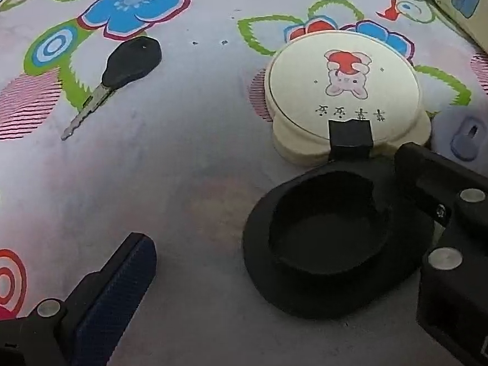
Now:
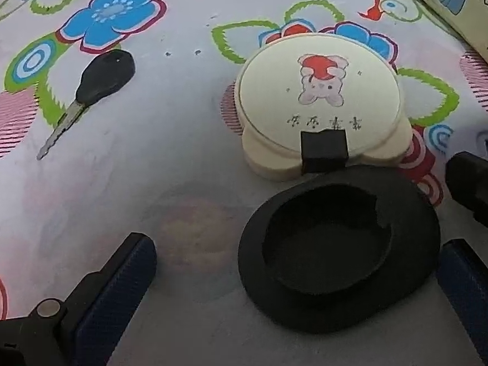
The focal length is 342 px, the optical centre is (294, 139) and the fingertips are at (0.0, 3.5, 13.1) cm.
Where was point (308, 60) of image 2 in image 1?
[334, 56]
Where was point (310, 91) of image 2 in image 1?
[337, 84]
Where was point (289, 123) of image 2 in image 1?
[317, 113]
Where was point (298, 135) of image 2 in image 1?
[326, 124]
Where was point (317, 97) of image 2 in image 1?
[343, 90]
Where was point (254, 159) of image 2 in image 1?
[285, 145]
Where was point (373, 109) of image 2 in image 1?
[395, 102]
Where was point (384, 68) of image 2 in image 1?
[404, 65]
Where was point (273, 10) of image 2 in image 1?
[295, 6]
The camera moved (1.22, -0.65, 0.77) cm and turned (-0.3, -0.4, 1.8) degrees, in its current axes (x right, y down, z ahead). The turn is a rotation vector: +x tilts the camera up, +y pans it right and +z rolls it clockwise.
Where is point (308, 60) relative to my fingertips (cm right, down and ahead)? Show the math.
Same point in image 1: (334, 56)
Lens distortion: small
Without the rotation = (334, 56) rotated by (0.3, 0.4, -1.8) degrees = (334, 53)
Shift in x = 334 - 308 = 26 px
Pixels from centre = 334 - 294 = 40 px
Depth = (focal length · move right - pixels from centre · move ahead) / shift = (342 · 1.22 - 40 · 0.77) / 26 = (417.24 - 30.8) / 26 = 386.44 / 26 = 14.9 cm
Right of the camera = (x - centre x) · depth / focal length = (308 - 294) · 14.9 / 342 = 0.6 cm
Down from the camera = (y - centre y) · depth / focal length = (60 - 139) · 14.9 / 342 = -3.4 cm
Offset = (right, down, depth) - fingertips = (0.6, -3.4, 14.9) - (0.0, 3.5, 13.1) = (0.6, -6.9, 1.8) cm
Between the fingers? no
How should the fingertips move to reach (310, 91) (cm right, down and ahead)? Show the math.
Same point in image 1: (337, 84)
Lens distortion: small
Without the rotation = (337, 84) rotated by (0.3, 0.4, -1.8) degrees = (338, 81)
Shift in x = 338 - 310 = 28 px
Pixels from centre = 338 - 294 = 44 px
Depth = (focal length · move right - pixels from centre · move ahead) / shift = (342 · 1.22 - 44 · 0.77) / 28 = (417.24 - 33.88) / 28 = 383.36 / 28 = 13.7 cm
Right of the camera = (x - centre x) · depth / focal length = (310 - 294) · 13.7 / 342 = 0.6 cm
Down from the camera = (y - centre y) · depth / focal length = (91 - 139) · 13.7 / 342 = -1.9 cm
Offset = (right, down, depth) - fingertips = (0.6, -1.9, 13.7) - (0.0, 3.5, 13.1) = (0.6, -5.4, 0.6) cm
Between the fingers? no
